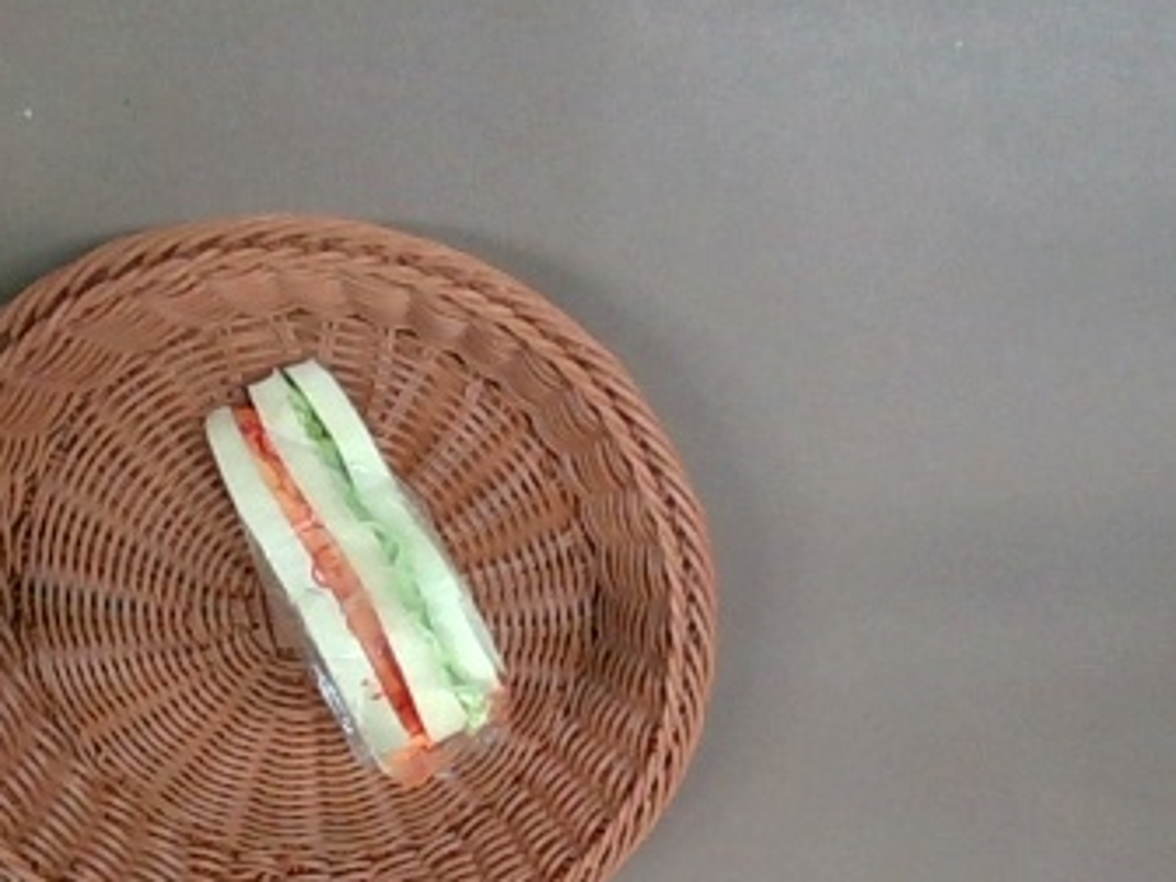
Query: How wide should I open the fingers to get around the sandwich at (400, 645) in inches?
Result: 2.0
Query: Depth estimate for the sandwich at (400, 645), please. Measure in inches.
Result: 16.3
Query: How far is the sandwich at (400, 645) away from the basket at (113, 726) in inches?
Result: 6.6
